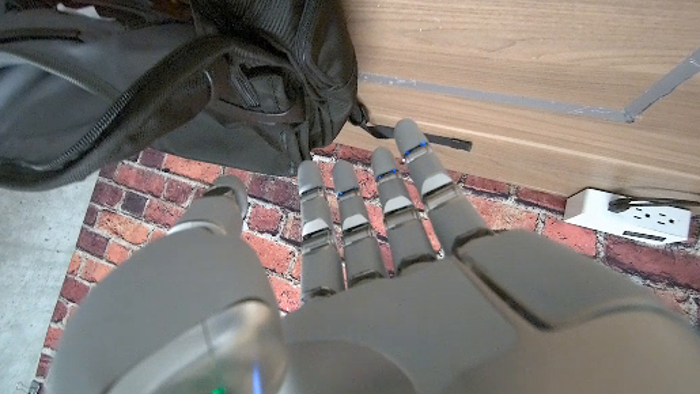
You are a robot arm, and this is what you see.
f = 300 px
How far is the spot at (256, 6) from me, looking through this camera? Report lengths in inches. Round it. 8 in from the camera.
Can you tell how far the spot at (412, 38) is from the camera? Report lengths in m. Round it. Roughly 0.36 m from the viewpoint.
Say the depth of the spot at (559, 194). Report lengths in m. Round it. The depth is 0.61 m.
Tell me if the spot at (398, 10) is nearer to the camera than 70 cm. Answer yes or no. Yes.
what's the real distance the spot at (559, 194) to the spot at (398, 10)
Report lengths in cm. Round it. approx 47 cm
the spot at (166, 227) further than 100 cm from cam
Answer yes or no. No.
